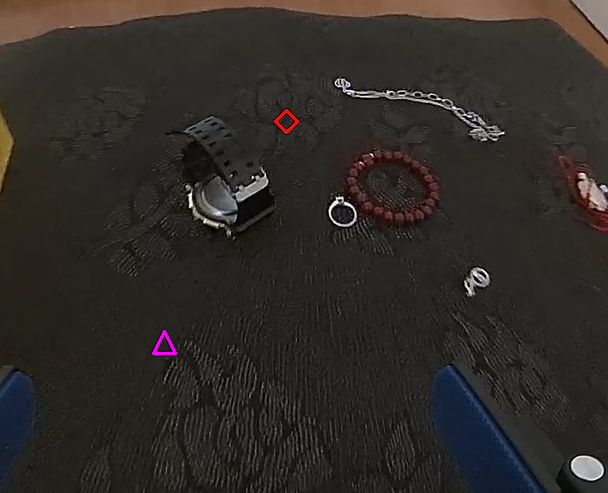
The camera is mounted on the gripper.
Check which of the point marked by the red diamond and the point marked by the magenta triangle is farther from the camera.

the point marked by the red diamond

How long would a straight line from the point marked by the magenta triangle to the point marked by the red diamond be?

0.195 meters

